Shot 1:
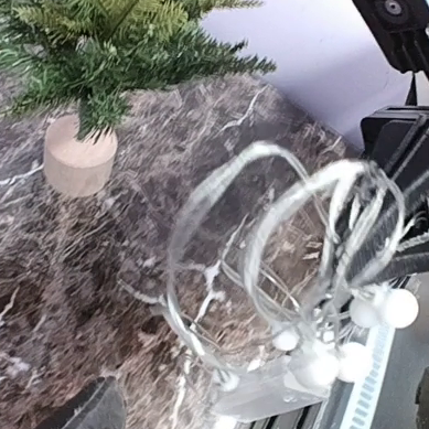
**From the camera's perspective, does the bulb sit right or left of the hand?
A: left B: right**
B

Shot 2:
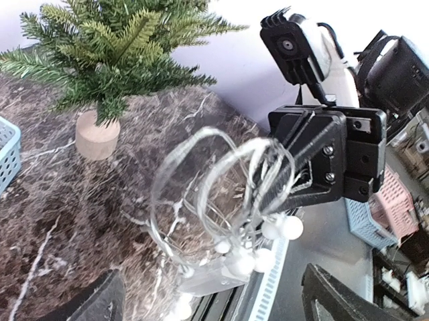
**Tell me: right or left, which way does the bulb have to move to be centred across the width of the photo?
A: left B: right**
A

